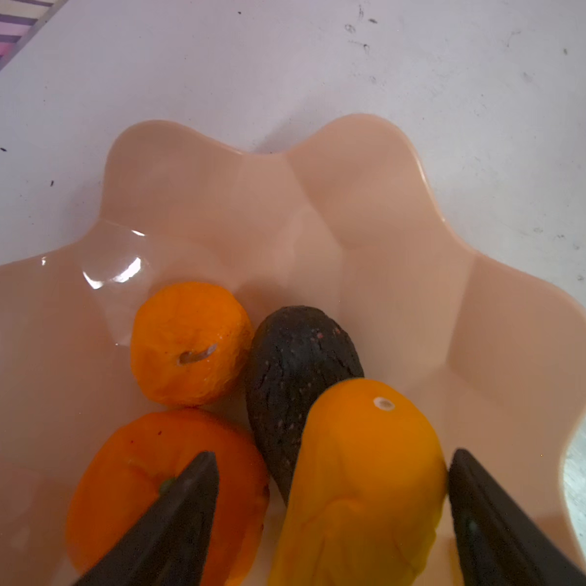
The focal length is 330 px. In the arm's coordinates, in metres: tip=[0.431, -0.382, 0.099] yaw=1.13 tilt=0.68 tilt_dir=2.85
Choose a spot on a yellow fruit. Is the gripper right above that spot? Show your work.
Yellow fruit: pixel (362, 506)
Spot straight below the gripper: (324, 478)
Gap right in the picture ≈ 0.011 m
Gap up in the picture ≈ -0.002 m
Picture right, in the arm's axes = (cos(yaw), sin(yaw)) = (cos(1.13), sin(1.13)) = (0.427, 0.904)
Picture up, in the arm's axes = (-sin(yaw), cos(yaw)) = (-0.904, 0.427)
Move = gap right × picture right + gap up × picture up = 0.011 × (0.427, 0.904) + (-0.002) × (-0.904, 0.427) = (0.007, 0.009) m
Goal = tip + move = (0.431, -0.382) + (0.007, 0.009) = (0.438, -0.373) m
Length of the move = √(0.007² + 0.009²) = 0.011 m
Lined up (within 0.02 m)? 0.011 < 0.02, so yes
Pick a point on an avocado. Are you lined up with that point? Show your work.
Avocado: pixel (296, 365)
Spot straight below the gripper: (324, 478)
Gap right in the picture ≈ -0.013 m
Gap up in the picture ≈ 0.029 m
Picture right, in the arm's axes = (cos(yaw), sin(yaw)) = (cos(1.13), sin(1.13)) = (0.427, 0.904)
Picture up, in the arm's axes = (-sin(yaw), cos(yaw)) = (-0.904, 0.427)
Move = gap right × picture right + gap up × picture up = -0.013 × (0.427, 0.904) + 0.029 × (-0.904, 0.427) = (-0.032, 0.001) m
Goal = tip + move = (0.431, -0.382) + (-0.032, 0.001) = (0.399, -0.381) m
Length of the move = √((-0.032)² + 0.001²) = 0.032 m
Lined up (within 0.02 m)? 0.032 ≥ 0.02, so no
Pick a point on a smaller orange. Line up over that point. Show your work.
Smaller orange: pixel (189, 345)
Spot straight below the gripper: (324, 478)
Gap right in the picture ≈ -0.060 m
Gap up in the picture ≈ 0.037 m
Picture right, in the arm's axes = (cos(yaw), sin(yaw)) = (cos(1.13), sin(1.13)) = (0.427, 0.904)
Picture up, in the arm's axes = (-sin(yaw), cos(yaw)) = (-0.904, 0.427)
Move = gap right × picture right + gap up × picture up = -0.060 × (0.427, 0.904) + 0.037 × (-0.904, 0.427) = (-0.059, -0.038) m
Goal = tip + move = (0.431, -0.382) + (-0.059, -0.038) = (0.372, -0.420) m
Length of the move = √((-0.059)² + (-0.038)²) = 0.070 m
Lined up before the move (within 0.02 m)? 0.070 ≥ 0.02, so no
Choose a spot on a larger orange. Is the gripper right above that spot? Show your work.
Larger orange: pixel (130, 482)
Spot straight below the gripper: (324, 478)
Gap right in the picture ≈ -0.067 m
Gap up in the picture ≈ -0.006 m
Picture right, in the arm's axes = (cos(yaw), sin(yaw)) = (cos(1.13), sin(1.13)) = (0.427, 0.904)
Picture up, in the arm's axes = (-sin(yaw), cos(yaw)) = (-0.904, 0.427)
Move = gap right × picture right + gap up × picture up = -0.067 × (0.427, 0.904) + (-0.006) × (-0.904, 0.427) = (-0.023, -0.063) m
Goal = tip + move = (0.431, -0.382) + (-0.023, -0.063) = (0.408, -0.445) m
Length of the move = √((-0.023)² + (-0.063)²) = 0.067 m
Lined up (within 0.02 m)? 0.067 ≥ 0.02, so no
